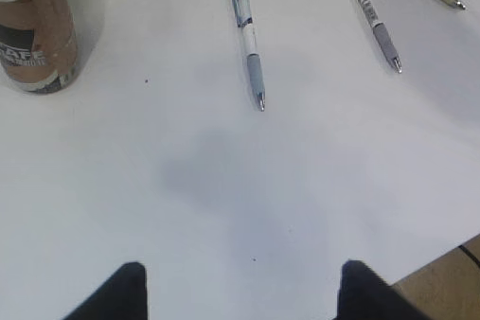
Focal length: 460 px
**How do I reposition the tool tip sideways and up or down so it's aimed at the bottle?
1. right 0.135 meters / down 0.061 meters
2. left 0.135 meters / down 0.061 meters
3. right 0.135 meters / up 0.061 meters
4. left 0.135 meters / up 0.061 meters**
4

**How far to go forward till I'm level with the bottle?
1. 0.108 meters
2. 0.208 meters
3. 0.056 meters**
2

